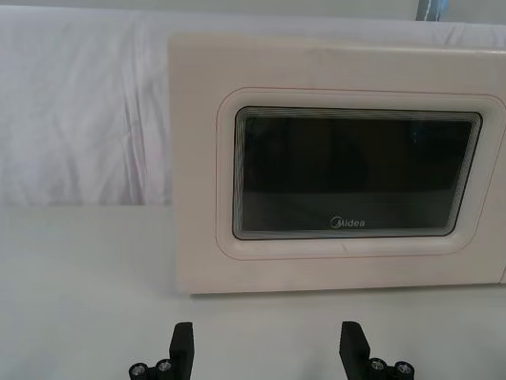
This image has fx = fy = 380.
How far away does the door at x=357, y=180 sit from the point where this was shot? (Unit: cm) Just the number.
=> 35.7
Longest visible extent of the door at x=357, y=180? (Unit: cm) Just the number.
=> 22.8
